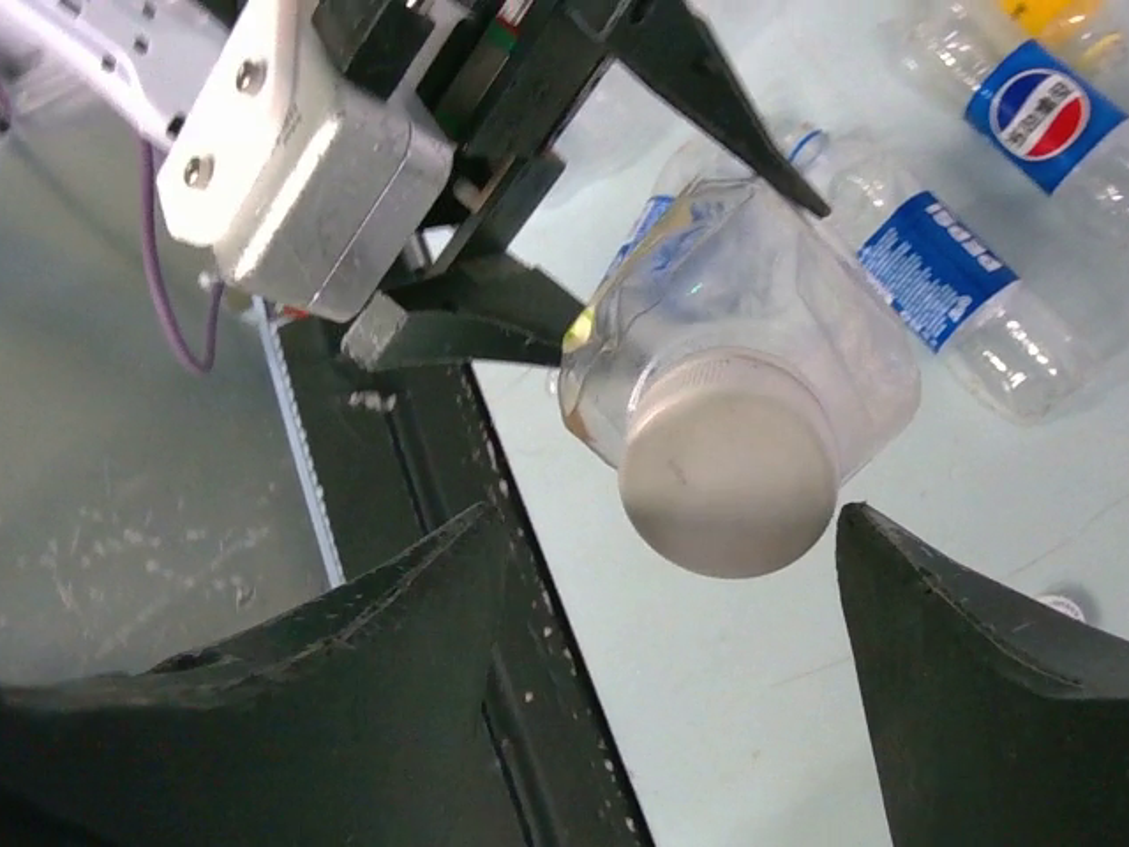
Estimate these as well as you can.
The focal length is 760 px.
**Question:** Edge to edge, how wide is the white cap at pixel (729, 468)? No need to be exact.
**Answer:** 0.04 m

**Question:** Give me the range from the camera to the bottle at pixel (1092, 157). No need to be exact.
**Answer:** 0.44 m

**Question:** Looking at this photo, what's the depth of the white cap at pixel (729, 468)? No need to be exact.
**Answer:** 0.13 m

